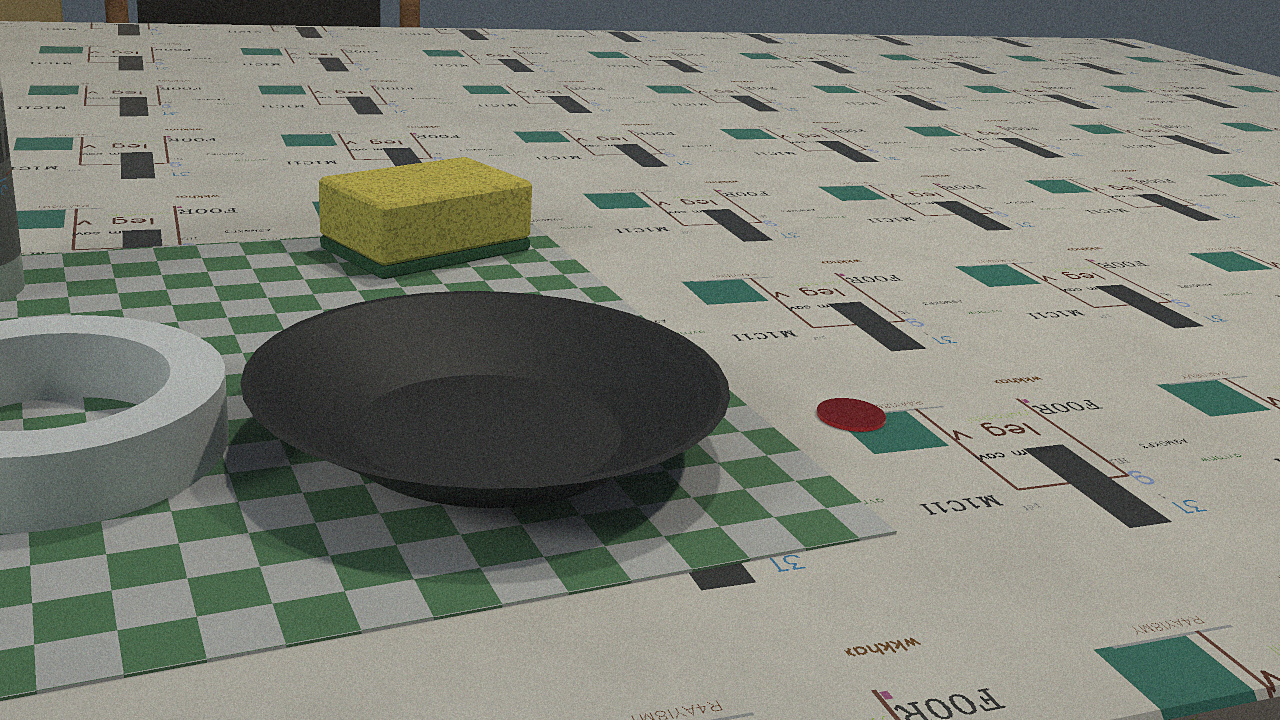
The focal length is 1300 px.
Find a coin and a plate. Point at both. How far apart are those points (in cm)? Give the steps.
Coin: at (851, 414), depth ≈ 48.4 cm
Plate: at (485, 394), depth ≈ 47.0 cm
Gap in the image plane ≈ 13.4 cm
Depth gap = 48.4 − 47.0 = 1.4 cm
Straight-line distance = √(gap in the image plane² + depth gap²) = √(13.4² + 1.4²) = 13.5 cm
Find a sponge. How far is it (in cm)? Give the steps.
Position in the image: (424, 215)
Edge pixels: (321, 232), (531, 202)
Size in pixels = √((531 − 321)² + (232 − 202)²) = 212 px
Real size ≈ 9.9 cm
Depth = focal length × real size ÷ size in pixels = 1300 × 9.9 ÷ 212 = 60.7 cm
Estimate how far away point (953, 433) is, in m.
0.480
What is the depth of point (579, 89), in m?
1.021
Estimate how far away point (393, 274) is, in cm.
58.8
